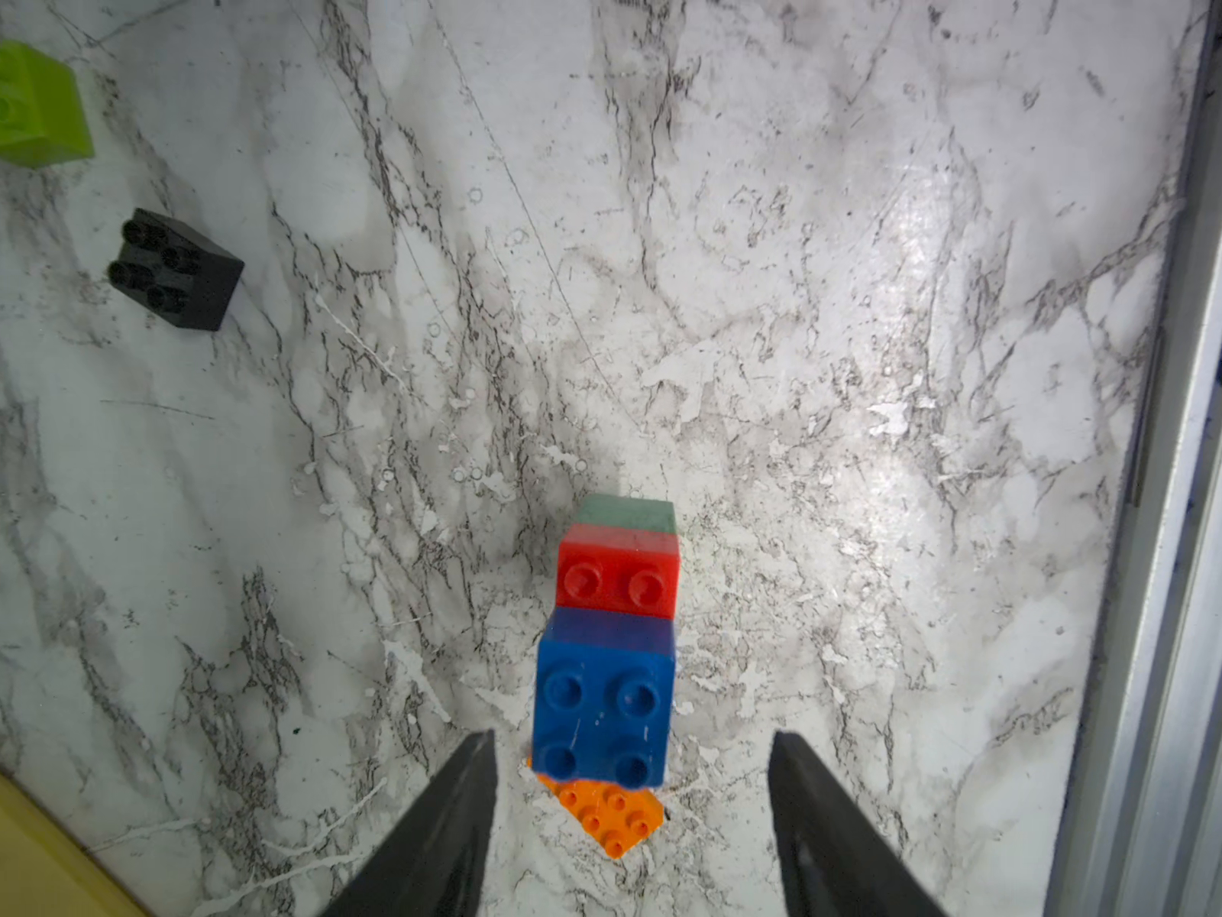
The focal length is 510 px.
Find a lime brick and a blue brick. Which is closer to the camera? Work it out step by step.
Lime brick: pixel (19, 106), depth ≈ 18.4 cm
Blue brick: pixel (604, 660), depth ≈ 11.6 cm
Depths: 11.6 < 18.4
Answer: blue brick
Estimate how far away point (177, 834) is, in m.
0.250
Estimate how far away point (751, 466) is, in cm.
21.7
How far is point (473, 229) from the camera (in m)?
0.203
